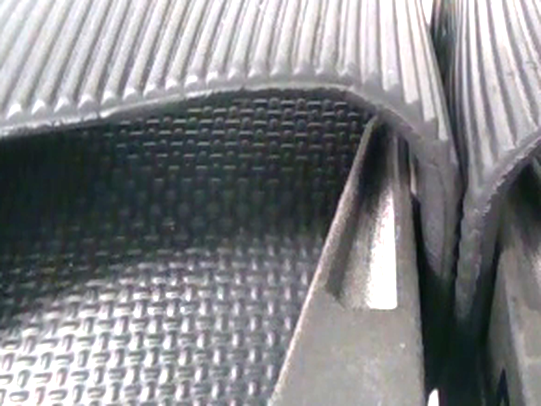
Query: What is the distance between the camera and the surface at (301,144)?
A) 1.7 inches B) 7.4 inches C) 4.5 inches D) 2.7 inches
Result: C
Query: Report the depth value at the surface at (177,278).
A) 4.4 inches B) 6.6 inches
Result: A
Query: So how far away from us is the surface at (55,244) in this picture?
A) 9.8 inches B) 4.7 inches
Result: B
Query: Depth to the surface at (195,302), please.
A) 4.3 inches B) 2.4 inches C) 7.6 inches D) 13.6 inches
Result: A
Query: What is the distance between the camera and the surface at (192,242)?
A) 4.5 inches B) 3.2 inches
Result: A
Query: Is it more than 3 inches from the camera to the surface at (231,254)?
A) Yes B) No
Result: A
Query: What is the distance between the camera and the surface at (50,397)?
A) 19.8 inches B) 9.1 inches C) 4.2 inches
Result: C
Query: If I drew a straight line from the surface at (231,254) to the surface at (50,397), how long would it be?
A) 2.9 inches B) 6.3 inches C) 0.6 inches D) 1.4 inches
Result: D
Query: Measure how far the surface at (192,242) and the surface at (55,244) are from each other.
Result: 1.0 inches
